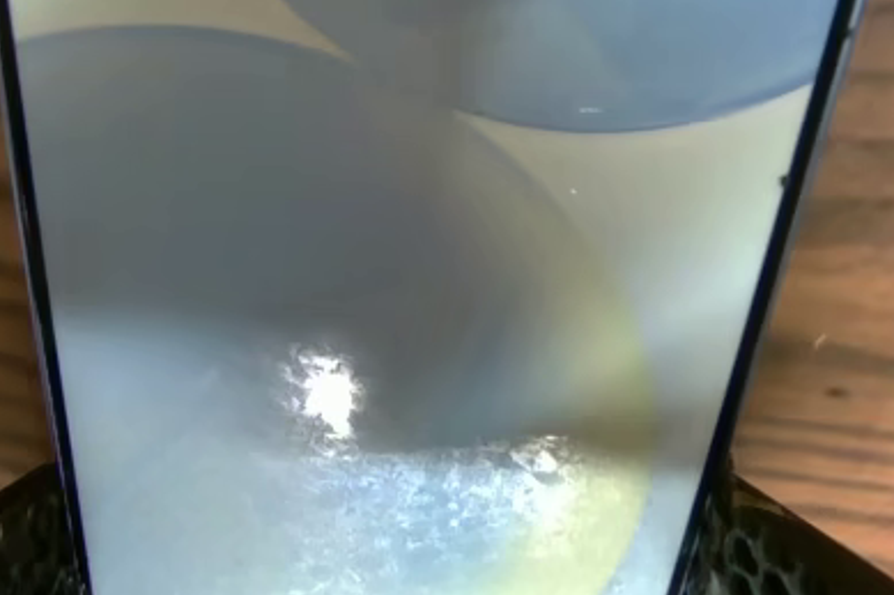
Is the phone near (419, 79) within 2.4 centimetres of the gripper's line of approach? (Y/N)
N

